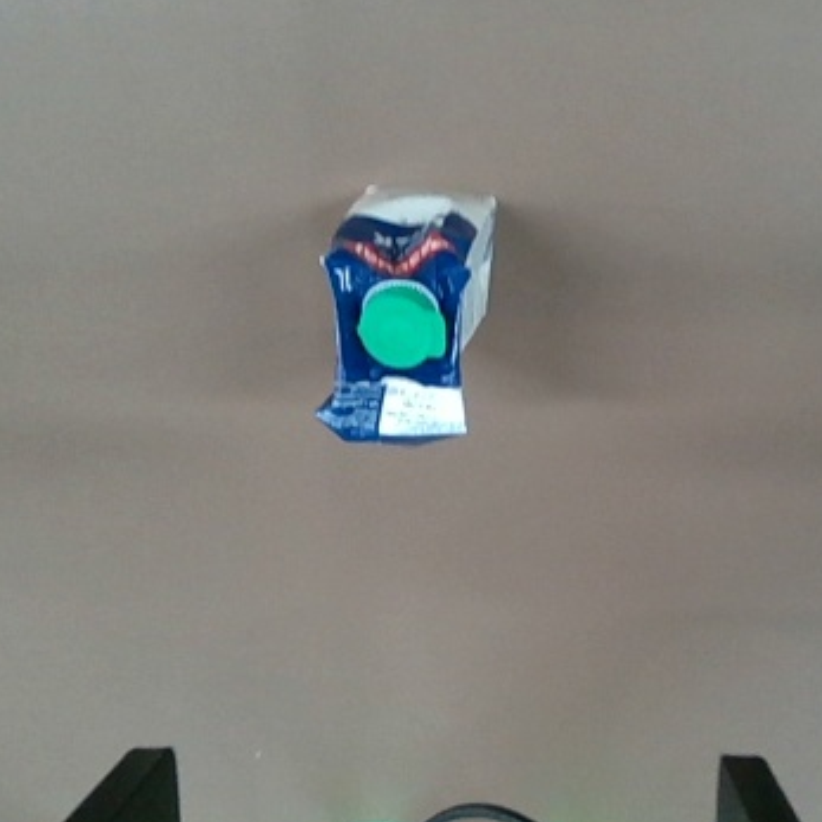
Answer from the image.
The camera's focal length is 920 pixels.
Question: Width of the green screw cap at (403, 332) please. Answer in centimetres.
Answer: About 3.4 cm.

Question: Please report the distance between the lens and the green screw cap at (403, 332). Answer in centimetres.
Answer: About 36.0 cm.

